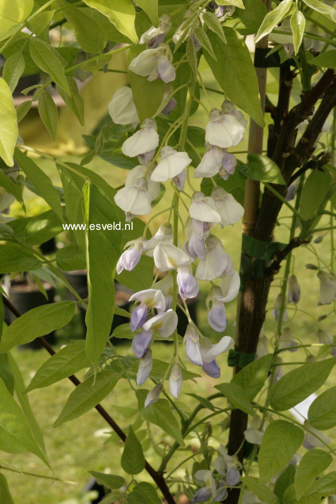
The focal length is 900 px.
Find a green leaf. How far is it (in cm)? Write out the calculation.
Location: (99, 270)
Edge pixels: (95, 368), (98, 188)
Apparent size = √((98 − 95)² + (368 − 188)²) = 180 px
Real size ≈ 9.8 cm
Distance = focal length × real size ÷ apparent size = 900 × 9.8 ÷ 180 = 49.0 cm
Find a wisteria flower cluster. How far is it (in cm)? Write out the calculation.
Location: (196, 224)
Edge pixels: (166, 15), (178, 393)
Apparent size = √((178 − 166)² + (393 − 15)²) = 378 px
Real size ≈ 21.0 cm
Distance = focal length × real size ÷ apparent size = 900 × 21.0 ÷ 378 = 50.0 cm
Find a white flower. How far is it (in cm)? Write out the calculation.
Location: (213, 261)
Edge pixels: (207, 279), (219, 240)
Apparent size = √((219 − 207)² + (279 − 240)²) = 41 px
Real size ≈ 2.3 cm
Distance = focal length × real size ÷ apparent size = 900 × 2.3 ÷ 41 = 50.5 cm
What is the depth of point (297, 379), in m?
0.621
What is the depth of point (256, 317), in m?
0.724
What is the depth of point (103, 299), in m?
0.487
